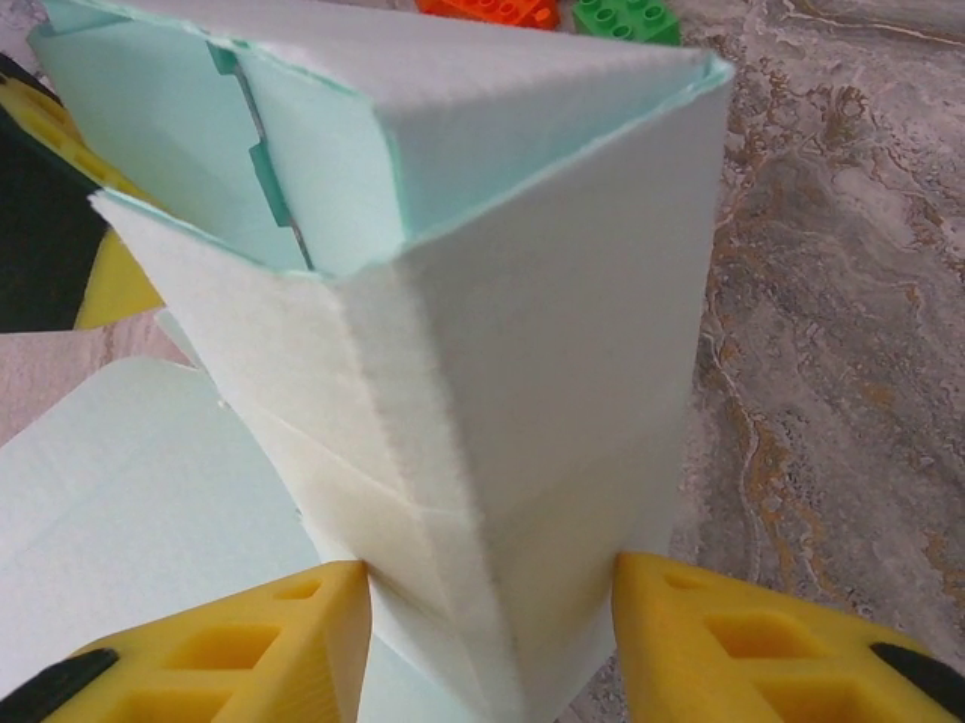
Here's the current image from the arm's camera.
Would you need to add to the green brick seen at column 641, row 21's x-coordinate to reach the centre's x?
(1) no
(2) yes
1
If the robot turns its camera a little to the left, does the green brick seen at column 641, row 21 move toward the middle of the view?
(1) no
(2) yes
1
